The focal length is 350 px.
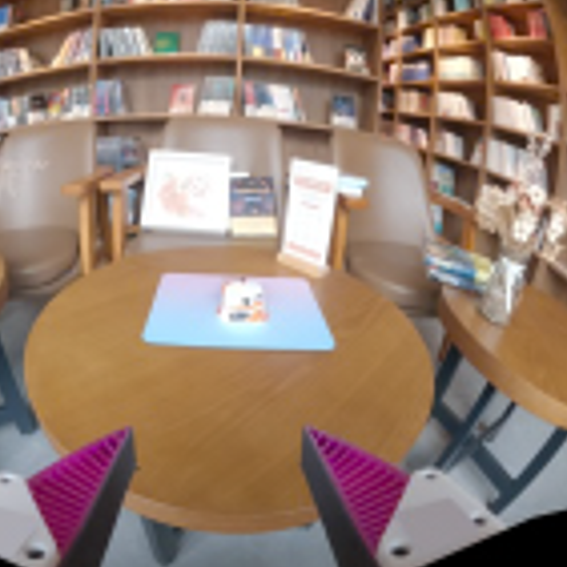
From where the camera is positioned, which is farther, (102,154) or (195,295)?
(102,154)

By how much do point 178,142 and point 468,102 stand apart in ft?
8.24

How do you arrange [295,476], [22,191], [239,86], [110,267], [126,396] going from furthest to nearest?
[239,86] → [22,191] → [110,267] → [126,396] → [295,476]

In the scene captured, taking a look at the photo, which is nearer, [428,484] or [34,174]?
[428,484]

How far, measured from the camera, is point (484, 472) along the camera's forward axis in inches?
31.49

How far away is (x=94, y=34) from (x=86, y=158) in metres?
1.12

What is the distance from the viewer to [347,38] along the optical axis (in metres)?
1.96

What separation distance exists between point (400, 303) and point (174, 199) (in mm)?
773

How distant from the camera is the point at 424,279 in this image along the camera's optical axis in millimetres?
1019

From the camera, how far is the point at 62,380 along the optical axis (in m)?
0.34

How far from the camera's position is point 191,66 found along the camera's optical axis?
1886 millimetres

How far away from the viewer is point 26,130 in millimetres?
1003

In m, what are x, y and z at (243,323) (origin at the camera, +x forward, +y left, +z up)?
(0.498, 0.056, -0.057)

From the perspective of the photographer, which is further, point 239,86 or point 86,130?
point 239,86

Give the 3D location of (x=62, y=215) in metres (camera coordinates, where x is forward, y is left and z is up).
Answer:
(1.077, 0.786, 0.261)

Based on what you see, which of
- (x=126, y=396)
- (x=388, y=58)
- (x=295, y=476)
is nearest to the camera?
(x=295, y=476)

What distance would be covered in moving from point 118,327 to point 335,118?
2.08 meters

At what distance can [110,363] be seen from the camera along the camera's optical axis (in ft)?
1.24

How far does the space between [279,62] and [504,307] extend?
179.3 centimetres

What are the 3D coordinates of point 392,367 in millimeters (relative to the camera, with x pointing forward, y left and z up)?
(457, -152, -112)

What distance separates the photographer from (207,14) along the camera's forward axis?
1674mm

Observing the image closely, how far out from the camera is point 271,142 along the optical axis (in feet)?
4.01

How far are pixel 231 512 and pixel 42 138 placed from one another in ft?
4.55
